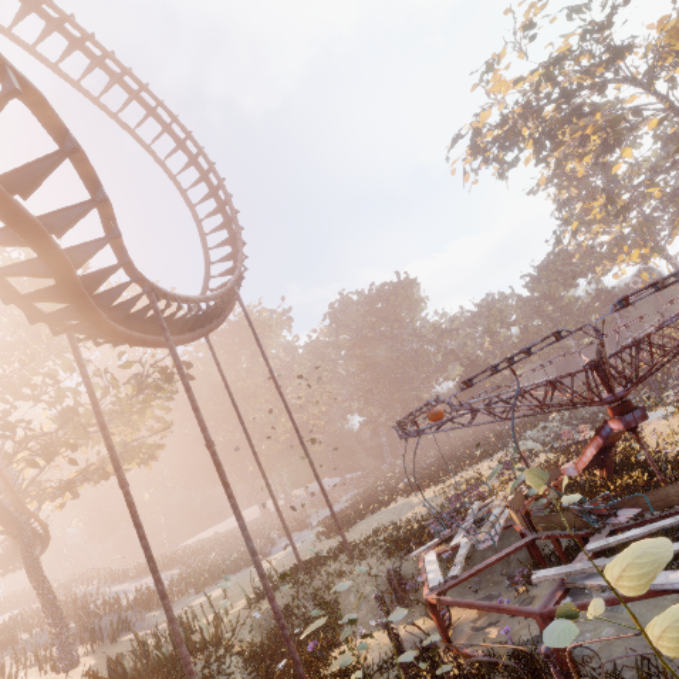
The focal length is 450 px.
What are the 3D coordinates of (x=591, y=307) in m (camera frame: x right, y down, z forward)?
(33.01, -3.93, 58.20)

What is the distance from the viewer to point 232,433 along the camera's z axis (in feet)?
206

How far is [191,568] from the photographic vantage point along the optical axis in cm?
3760

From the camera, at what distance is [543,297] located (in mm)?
63908

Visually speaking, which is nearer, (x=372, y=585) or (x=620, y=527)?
(x=620, y=527)

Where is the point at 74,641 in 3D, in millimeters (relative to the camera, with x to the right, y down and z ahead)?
(-11193, 12875, 18793)

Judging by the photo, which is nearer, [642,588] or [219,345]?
[642,588]

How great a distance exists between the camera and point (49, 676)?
17.9 m

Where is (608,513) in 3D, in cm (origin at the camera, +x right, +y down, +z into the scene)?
(373, 242, 591)

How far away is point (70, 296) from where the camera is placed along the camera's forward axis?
27.5ft

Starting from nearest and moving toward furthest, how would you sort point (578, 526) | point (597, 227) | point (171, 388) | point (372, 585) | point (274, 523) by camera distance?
point (578, 526), point (372, 585), point (171, 388), point (274, 523), point (597, 227)

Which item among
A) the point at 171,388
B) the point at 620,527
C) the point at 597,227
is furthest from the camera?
the point at 597,227

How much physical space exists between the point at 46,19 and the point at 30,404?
1781 inches

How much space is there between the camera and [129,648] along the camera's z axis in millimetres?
18732

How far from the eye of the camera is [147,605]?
1047 inches

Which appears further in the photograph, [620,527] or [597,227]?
[597,227]

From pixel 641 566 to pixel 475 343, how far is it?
77.3 meters

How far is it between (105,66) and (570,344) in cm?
6260

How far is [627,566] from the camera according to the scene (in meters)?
3.12

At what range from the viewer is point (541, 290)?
6249 cm

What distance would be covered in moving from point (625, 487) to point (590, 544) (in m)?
4.33

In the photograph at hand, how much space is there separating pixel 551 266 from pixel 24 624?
66.6 m

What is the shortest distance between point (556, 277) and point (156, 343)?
61.4m
